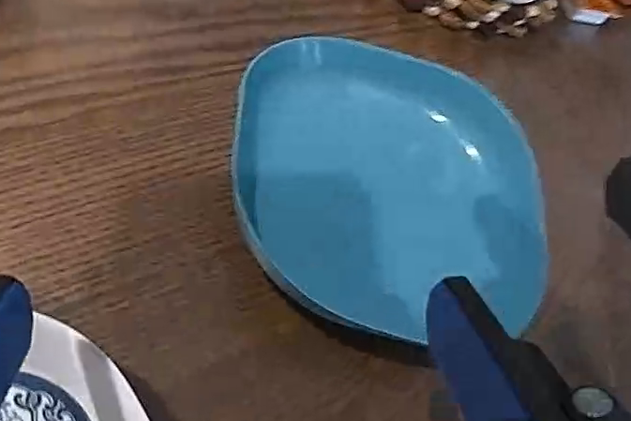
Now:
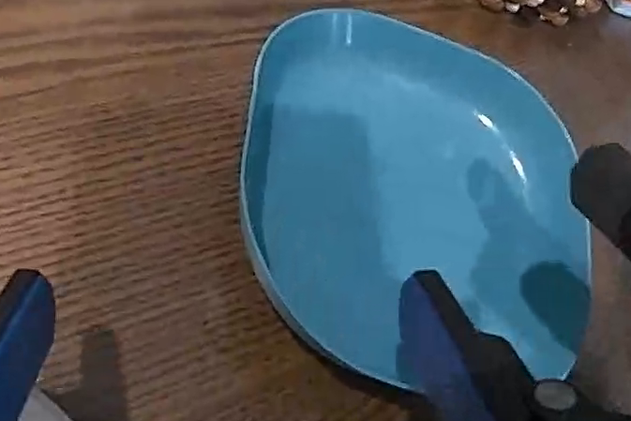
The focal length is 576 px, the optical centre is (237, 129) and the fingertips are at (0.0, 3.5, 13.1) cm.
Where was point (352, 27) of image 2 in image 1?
[320, 52]
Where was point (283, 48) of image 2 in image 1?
[262, 73]
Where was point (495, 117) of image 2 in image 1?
[455, 120]
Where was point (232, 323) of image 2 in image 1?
[237, 294]
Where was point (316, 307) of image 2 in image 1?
[305, 279]
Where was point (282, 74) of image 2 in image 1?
[263, 94]
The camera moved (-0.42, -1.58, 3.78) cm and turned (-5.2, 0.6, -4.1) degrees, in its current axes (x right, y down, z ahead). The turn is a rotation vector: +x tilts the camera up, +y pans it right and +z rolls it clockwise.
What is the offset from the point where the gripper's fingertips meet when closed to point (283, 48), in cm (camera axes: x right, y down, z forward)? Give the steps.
In image 1: (262, 73)
Lens distortion: small
Without the rotation = (262, 73) rotated by (5.2, -0.6, 4.1) degrees = (262, 21)
Parallax in y = 21 - 48 = -27 px
Pixels from centre = 21 - 129 = -108 px
Depth = (focal length · move down - pixels from centre · move ahead) / parallax = (576 · (-1.58) - (-108) · 3.78) / (-27) = (-910.08 - (-408.24)) / (-27) = -501.84 / (-27) = 18.6 cm
Right of the camera = (x - centre x) · depth / focal length = (283 - 237) · 18.6 / 576 = 1.5 cm
Down from the camera = (y - centre y) · depth / focal length = (48 - 129) · 18.6 / 576 = -2.6 cm
Offset = (right, down, depth) - fingertips = (1.5, -2.6, 18.6) - (0.0, 3.5, 13.1) = (1.5, -6.1, 5.5) cm
Is that point where the fingertips would close? no
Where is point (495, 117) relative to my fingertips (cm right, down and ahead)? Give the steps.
In image 1: (455, 120)
Lens distortion: too large to triangulate
Depth ≈ 20.4 cm
Right of the camera ≈ 9.9 cm
Down from the camera ≈ -0.5 cm
Offset = (right, down, depth) - fingertips = (9.9, -0.5, 20.4) - (0.0, 3.5, 13.1) = (9.9, -4.0, 7.3) cm
Is that point where the fingertips would close? no
